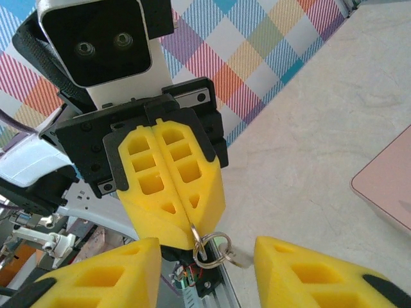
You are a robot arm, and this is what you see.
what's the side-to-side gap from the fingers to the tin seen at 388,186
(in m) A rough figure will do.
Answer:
Approximately 0.23 m to the right.
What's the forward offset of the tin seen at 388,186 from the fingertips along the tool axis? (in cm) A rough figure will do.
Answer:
Estimated 19 cm.
